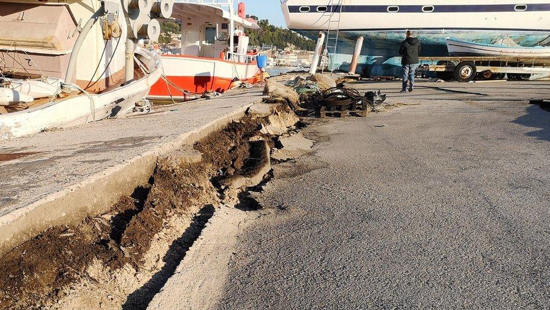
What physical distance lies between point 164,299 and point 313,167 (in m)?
3.04

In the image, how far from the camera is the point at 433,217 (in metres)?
3.52

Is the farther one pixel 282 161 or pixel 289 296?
pixel 282 161

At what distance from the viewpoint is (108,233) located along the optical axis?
3014 millimetres

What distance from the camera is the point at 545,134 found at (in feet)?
21.3

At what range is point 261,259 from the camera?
117 inches

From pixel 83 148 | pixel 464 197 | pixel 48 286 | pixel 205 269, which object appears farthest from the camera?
pixel 83 148

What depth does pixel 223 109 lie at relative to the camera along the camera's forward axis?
8.32 meters

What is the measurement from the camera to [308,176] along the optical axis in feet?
16.0

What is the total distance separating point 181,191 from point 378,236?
1.71m

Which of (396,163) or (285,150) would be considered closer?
(396,163)

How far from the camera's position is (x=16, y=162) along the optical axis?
13.8ft

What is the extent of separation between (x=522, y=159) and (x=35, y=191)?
486 cm

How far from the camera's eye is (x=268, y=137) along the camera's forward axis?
6.83 meters

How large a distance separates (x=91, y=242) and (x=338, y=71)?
20279 mm

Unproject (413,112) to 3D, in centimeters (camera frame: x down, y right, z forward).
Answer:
(-86, 285, 940)

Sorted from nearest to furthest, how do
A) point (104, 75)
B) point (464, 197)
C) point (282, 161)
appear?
point (464, 197) < point (282, 161) < point (104, 75)

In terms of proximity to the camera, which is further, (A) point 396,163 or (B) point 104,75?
(B) point 104,75

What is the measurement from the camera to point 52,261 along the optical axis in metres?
2.45

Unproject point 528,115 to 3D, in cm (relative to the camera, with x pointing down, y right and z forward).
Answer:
(-71, 460, 831)

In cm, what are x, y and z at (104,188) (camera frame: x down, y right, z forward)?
(24, -125, 335)

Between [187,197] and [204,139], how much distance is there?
1.91m

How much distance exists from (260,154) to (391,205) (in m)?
2.13
